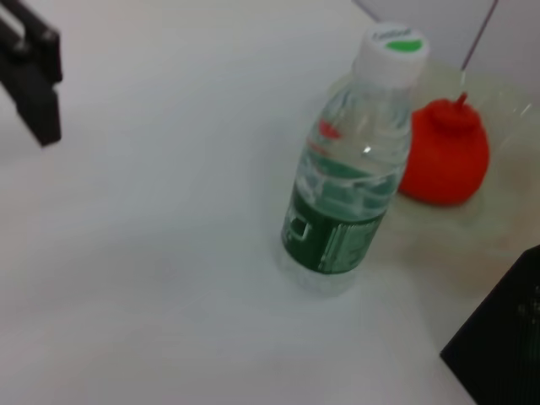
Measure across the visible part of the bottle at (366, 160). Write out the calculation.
True span ≈ 5.5 cm
Opposite edges: (307, 139), (402, 173)
Span in the image = sqrt((402 - 307)^2 + (173 - 139)^2) = 101 px
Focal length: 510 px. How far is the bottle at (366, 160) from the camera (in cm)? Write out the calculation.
Distance from the camera = focal length * true span / span in the image = 510 * 5.5 / 101 = 27.8 cm
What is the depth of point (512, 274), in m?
0.266
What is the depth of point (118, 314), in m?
0.320
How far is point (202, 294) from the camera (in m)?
0.339
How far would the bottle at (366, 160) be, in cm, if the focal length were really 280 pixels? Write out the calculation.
Distance from the camera = focal length * true span / span in the image = 280 * 5.5 / 101 = 15.2 cm
